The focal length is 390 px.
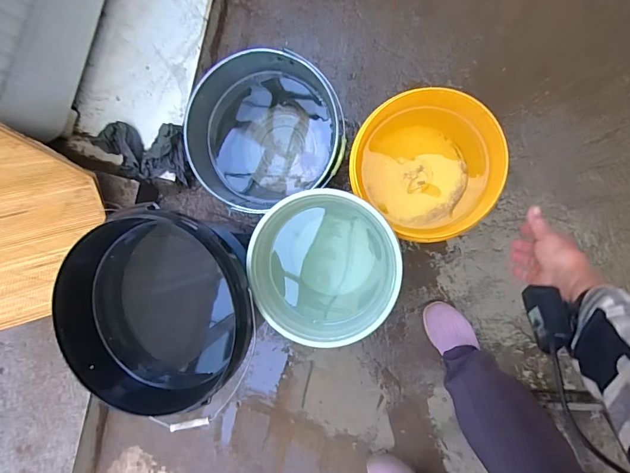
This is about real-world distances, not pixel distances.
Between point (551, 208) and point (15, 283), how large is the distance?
1210 mm

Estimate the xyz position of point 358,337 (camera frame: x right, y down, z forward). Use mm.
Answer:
(74, 173, 660)

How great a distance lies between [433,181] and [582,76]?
40.8 centimetres

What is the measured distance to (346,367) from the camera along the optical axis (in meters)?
0.963

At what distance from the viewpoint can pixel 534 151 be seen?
2.896ft

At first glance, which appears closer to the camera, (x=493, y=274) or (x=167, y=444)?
(x=493, y=274)

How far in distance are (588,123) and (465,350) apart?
58.1 centimetres

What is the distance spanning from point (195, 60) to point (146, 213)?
0.500m

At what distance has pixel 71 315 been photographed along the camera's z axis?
0.660 meters

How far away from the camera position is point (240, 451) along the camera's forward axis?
1.010m

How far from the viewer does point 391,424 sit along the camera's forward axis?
957mm

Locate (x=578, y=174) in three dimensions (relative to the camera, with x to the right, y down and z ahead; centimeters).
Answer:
(59.7, -13.9, 87.3)

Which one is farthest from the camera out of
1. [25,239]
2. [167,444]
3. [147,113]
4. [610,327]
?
[167,444]

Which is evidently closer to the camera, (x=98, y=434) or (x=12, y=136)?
(x=12, y=136)

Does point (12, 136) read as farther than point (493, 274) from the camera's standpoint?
No

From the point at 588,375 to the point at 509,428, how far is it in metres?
0.212

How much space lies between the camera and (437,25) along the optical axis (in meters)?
0.898

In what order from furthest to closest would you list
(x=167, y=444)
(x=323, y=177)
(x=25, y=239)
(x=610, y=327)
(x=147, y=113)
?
(x=167, y=444) > (x=147, y=113) > (x=25, y=239) > (x=323, y=177) > (x=610, y=327)

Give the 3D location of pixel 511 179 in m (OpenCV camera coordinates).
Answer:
(0.456, -0.132, 0.895)

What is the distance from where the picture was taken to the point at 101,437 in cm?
107.5

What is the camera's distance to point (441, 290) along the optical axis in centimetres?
91.5

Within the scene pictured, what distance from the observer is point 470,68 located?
906 millimetres

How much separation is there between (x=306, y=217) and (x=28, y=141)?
0.556m
